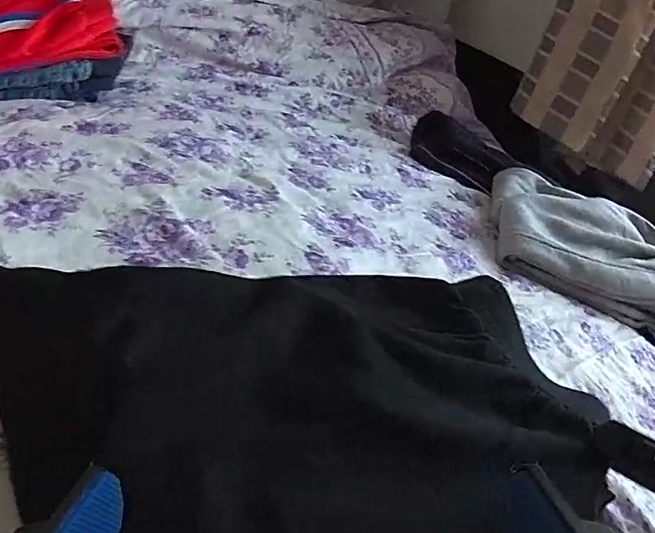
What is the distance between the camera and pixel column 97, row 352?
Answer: About 0.211 m.
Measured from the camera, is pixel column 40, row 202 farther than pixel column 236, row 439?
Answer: Yes.
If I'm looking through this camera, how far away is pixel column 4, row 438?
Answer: About 0.161 m.
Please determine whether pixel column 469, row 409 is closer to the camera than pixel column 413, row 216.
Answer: Yes.
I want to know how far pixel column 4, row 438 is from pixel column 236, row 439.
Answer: About 0.098 m.
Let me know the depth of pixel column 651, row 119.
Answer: About 0.753 m.
